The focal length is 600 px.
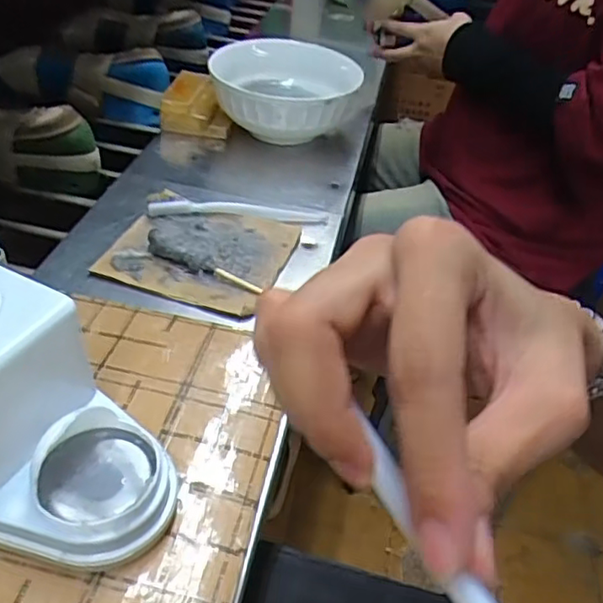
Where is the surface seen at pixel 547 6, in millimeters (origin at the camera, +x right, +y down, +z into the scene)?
(276, -330, 675)

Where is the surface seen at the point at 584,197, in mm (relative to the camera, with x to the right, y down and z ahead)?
(313, -115, 669)

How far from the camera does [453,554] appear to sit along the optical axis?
13.5cm

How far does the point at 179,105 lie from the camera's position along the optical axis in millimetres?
703

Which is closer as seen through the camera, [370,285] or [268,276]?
[370,285]

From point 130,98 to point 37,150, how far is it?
0.209 metres

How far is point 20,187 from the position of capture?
66.7cm

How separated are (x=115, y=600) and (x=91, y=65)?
69.9 centimetres

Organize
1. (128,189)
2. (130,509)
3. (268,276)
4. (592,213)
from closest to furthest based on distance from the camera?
1. (130,509)
2. (268,276)
3. (128,189)
4. (592,213)

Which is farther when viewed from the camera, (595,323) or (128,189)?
(128,189)

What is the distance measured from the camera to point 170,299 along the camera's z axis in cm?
49.2

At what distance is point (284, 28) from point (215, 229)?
0.890m

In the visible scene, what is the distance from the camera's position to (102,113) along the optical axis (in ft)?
2.712

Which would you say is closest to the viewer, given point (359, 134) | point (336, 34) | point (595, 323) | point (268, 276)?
point (595, 323)

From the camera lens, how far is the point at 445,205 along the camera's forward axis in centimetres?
83.5

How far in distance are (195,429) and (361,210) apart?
0.508 m

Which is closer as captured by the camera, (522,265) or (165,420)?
(165,420)

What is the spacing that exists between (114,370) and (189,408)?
0.063 m

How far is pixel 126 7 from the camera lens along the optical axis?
117.6cm

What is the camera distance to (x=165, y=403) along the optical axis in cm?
40.3

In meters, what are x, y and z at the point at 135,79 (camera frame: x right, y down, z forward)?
(-0.221, -0.295, 0.803)

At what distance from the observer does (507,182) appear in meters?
0.753

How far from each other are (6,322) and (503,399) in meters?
0.243
